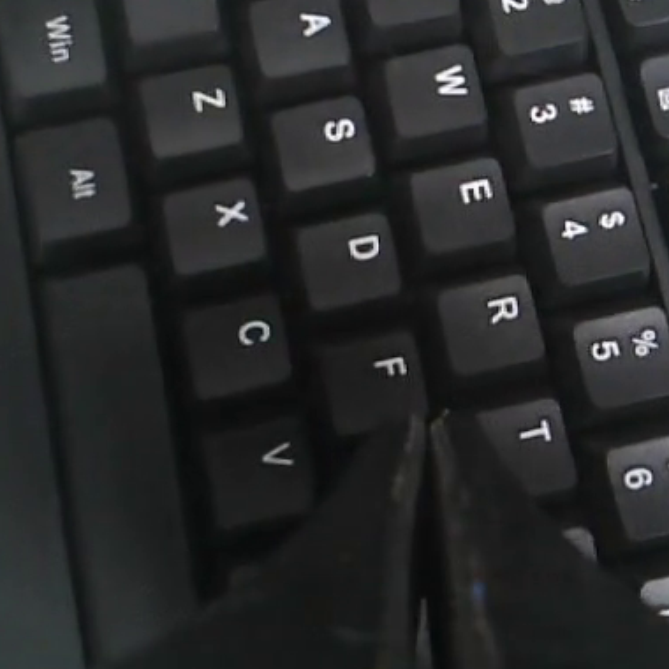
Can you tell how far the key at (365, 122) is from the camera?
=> approx. 13.6 cm
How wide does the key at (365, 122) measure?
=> approx. 1.5 cm
